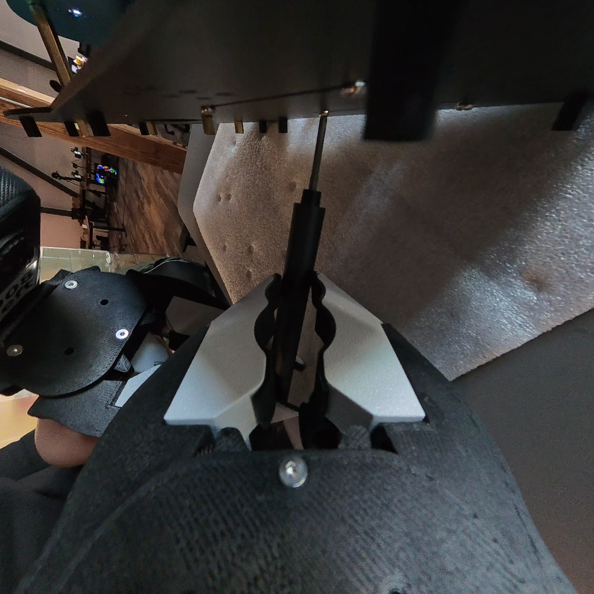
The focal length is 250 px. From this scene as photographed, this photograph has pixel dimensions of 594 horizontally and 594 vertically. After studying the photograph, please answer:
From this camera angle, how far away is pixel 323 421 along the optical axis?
158 millimetres

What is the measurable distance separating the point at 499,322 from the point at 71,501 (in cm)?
13.8

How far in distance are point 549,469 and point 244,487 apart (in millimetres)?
116

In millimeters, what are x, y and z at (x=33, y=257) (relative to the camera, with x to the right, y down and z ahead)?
(-115, -17, 108)

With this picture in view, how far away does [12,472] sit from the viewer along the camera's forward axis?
251mm

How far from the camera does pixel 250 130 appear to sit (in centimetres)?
22.6

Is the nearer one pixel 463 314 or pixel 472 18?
pixel 472 18

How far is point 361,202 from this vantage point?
143mm

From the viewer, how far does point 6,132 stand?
4.143 meters

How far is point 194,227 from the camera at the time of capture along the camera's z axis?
1.113 ft

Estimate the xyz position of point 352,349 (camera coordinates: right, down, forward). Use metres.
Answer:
(0.019, 0.018, 0.084)

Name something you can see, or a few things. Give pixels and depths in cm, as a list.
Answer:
- grey counter (530,434): 9.6 cm
- thin metal shaft (318,155): 11.9 cm

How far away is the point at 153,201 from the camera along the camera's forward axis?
4106 mm

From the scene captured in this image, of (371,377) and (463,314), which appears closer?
(371,377)

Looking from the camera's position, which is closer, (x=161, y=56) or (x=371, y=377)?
(x=161, y=56)

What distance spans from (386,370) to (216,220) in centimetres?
25.6

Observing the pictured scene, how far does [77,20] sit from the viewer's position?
749 mm

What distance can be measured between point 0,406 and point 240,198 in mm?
2366
